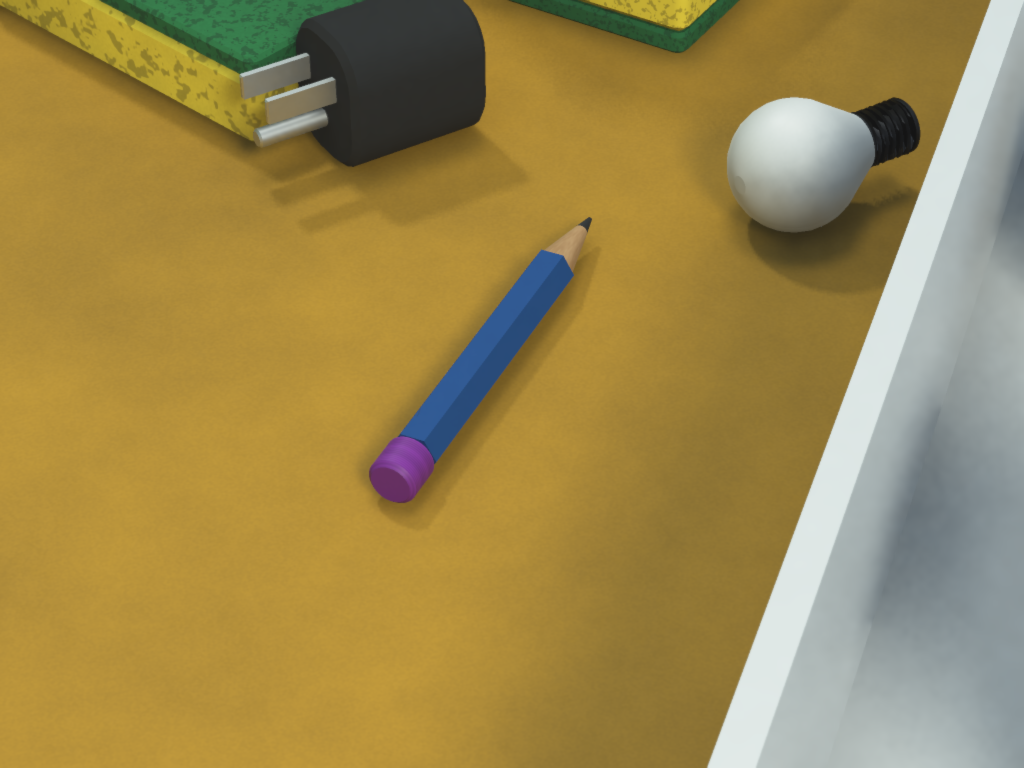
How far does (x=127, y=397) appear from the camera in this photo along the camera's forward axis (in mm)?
536

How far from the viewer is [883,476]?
44.2cm

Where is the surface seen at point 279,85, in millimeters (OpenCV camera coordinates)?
(-55, -71, 595)

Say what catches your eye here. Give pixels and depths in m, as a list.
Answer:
- bulb (812, 158): 0.562 m

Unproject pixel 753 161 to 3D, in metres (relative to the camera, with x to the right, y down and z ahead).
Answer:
(0.055, -0.050, 0.566)

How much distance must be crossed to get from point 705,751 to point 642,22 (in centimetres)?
24.7

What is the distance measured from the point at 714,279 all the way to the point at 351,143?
9.3 cm

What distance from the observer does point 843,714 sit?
0.460 metres

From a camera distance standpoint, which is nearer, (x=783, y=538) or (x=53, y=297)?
(x=783, y=538)

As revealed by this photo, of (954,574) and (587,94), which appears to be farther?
(587,94)

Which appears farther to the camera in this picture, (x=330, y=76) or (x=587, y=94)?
(x=587, y=94)

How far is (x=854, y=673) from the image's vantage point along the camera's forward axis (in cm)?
46.5

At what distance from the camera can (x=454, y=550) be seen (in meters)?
0.499

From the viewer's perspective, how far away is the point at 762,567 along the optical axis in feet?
1.625

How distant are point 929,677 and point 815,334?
0.109 m

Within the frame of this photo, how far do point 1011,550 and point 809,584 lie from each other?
0.405 feet

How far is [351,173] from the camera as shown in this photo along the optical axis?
0.602 metres

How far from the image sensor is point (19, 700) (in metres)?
0.467
